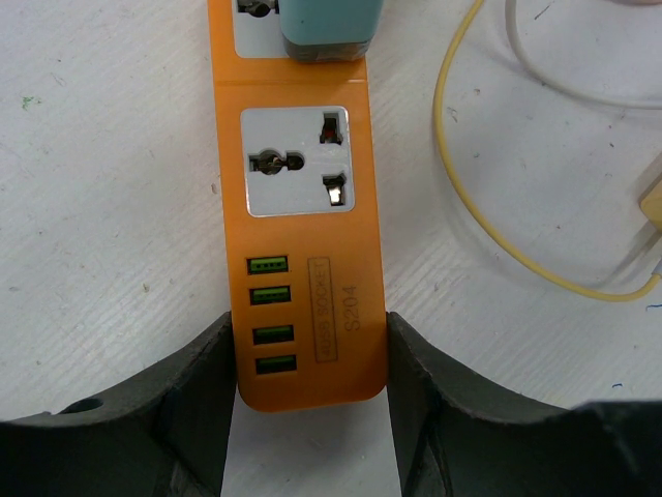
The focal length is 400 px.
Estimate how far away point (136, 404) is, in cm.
7.2
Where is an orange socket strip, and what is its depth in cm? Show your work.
Pixel: (358, 300)
Endpoints: (288, 58), (316, 407)
Apparent size = sqrt((316 - 288)**2 + (407 - 58)**2) = 350 px
True size ~ 11.0 cm
Distance = focal length * true size / apparent size = 400 * 11.0 / 350 = 12.6 cm
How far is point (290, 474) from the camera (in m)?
0.156
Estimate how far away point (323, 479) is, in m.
0.158
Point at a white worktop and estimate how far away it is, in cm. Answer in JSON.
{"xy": [102, 207], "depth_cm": 14.6}
